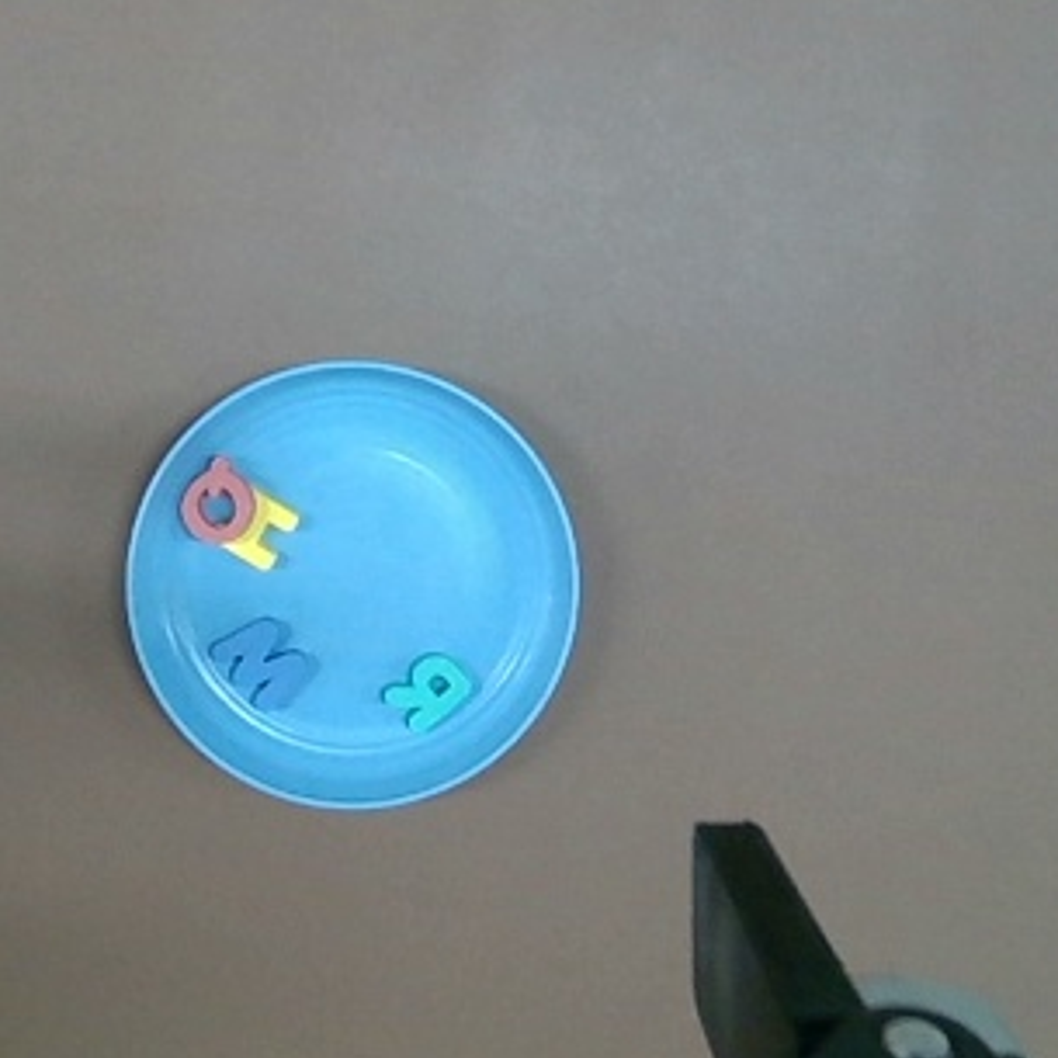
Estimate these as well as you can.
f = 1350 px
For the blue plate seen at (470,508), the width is 19.9 centimetres.
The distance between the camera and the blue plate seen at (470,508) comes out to 60.4 centimetres.
